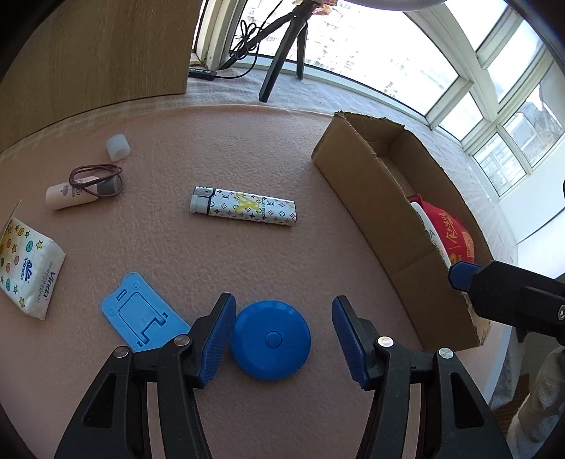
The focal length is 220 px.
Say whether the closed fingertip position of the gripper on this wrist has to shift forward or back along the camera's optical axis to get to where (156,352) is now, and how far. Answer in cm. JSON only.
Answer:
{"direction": "back", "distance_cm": 6.0}

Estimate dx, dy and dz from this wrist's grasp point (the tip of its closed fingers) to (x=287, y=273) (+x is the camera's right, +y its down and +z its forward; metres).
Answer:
(0.003, -0.011, 0.027)

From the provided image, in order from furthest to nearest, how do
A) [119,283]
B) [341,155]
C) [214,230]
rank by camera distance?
[341,155]
[214,230]
[119,283]

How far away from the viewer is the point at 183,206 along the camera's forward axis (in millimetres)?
152

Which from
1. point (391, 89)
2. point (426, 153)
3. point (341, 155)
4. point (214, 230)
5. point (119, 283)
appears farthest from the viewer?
point (391, 89)

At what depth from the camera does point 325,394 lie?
0.401ft

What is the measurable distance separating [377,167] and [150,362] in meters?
0.195

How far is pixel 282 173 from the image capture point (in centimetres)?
20.4

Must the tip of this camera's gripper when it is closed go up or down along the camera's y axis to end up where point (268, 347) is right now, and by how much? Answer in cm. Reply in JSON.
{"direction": "down", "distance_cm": 2.7}

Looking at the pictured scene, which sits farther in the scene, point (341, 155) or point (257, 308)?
point (341, 155)

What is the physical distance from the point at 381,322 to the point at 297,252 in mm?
96

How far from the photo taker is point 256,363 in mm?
109

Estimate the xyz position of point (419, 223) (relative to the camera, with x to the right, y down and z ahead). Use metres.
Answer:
(0.104, -0.013, 0.144)

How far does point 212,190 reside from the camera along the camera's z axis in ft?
0.512

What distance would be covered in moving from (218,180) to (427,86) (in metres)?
0.894

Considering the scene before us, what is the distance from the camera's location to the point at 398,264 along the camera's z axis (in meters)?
0.174

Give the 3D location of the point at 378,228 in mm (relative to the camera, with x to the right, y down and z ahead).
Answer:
(85, -11, 183)

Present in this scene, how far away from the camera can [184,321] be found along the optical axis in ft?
0.384

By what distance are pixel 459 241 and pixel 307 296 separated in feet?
0.597

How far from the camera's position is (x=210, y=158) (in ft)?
0.601

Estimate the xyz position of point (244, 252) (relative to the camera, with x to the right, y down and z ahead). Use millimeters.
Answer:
(-28, 8, 153)

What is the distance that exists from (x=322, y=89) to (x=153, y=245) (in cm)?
46.4

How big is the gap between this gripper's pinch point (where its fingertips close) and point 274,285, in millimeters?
20

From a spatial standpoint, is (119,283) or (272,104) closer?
(119,283)

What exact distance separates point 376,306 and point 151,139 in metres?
0.265

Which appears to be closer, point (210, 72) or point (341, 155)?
point (341, 155)

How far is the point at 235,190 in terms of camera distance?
0.176m
